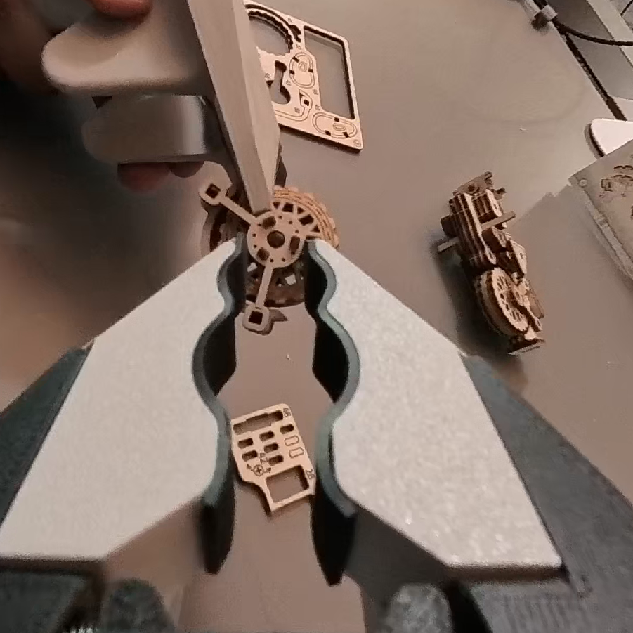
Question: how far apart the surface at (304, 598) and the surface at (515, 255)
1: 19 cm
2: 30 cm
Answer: 1: 19 cm

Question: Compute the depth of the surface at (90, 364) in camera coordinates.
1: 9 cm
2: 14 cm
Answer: 1: 9 cm

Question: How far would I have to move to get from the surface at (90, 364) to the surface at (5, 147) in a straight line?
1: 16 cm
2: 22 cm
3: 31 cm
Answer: 1: 16 cm

